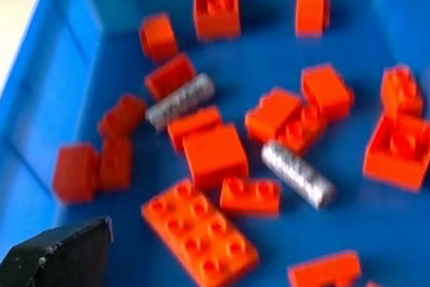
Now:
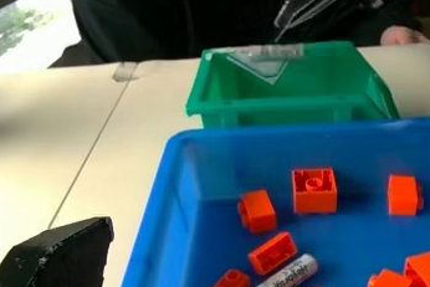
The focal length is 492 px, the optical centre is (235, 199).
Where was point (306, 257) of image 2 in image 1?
[202, 80]
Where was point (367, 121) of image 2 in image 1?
out of view
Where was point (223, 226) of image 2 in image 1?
[124, 56]
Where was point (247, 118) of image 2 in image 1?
out of view
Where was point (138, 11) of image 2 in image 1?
out of view
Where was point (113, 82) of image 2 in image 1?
out of view
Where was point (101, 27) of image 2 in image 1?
out of view
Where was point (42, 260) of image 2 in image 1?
on the gripper
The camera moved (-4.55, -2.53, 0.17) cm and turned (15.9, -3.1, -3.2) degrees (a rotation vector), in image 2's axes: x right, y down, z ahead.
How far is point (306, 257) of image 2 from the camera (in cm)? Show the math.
In image 1: (202, 80)
Lens distortion: small
Corrected for the turn = (202, 80) rotated by (-15.9, 3.1, 3.2) degrees = (232, 218)
Parallax in x = 232 - 306 = -74 px
Pixels from centre = 232 - 235 = -3 px
Depth = (focal length * move right - pixels from centre * move ahead) / parallax = (492 * (-4.55) - (-3) * 0.17) / (-74) = (-2238.6 - (-0.51)) / (-74) = -2238.09 / (-74) = 30.2 cm
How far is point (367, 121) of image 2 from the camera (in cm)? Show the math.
In image 1: out of view, so can't triangulate
Depth ≈ 35.1 cm
